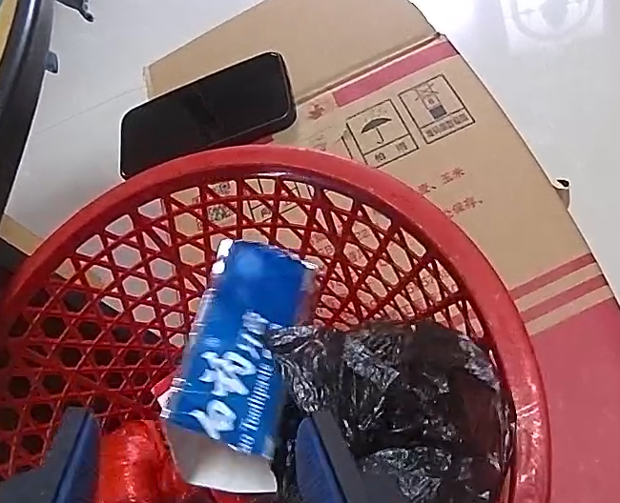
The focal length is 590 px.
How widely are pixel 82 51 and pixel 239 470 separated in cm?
147.6

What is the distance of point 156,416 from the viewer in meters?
0.294

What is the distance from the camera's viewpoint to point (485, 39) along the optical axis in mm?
952

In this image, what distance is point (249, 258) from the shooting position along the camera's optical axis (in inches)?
9.51

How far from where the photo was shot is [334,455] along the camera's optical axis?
3.89 inches

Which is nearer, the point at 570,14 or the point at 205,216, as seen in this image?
the point at 205,216

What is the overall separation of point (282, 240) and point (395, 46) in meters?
0.224

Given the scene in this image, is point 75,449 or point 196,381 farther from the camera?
point 196,381

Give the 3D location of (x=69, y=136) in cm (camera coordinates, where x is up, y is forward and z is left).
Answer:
(27.4, 126.8, 55.3)

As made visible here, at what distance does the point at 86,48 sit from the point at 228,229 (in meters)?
1.396

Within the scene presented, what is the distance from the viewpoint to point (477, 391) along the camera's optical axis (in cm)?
16.3

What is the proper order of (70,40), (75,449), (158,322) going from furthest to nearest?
(70,40), (158,322), (75,449)

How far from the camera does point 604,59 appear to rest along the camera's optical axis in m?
0.844

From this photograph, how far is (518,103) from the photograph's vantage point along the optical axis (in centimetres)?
87.1

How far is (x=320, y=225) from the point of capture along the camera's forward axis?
0.772 feet

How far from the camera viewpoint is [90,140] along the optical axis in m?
1.230

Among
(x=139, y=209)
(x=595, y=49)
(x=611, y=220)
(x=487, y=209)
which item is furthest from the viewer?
(x=595, y=49)

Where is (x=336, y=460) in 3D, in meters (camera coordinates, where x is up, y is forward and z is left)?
(-0.036, 0.098, -0.005)

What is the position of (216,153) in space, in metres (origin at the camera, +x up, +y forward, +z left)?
(0.039, 0.231, 0.037)

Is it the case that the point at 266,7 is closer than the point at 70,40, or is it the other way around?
the point at 266,7

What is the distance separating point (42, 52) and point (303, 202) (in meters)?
0.161

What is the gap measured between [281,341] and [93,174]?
1.076 m

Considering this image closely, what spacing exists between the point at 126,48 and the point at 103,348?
1.261 meters
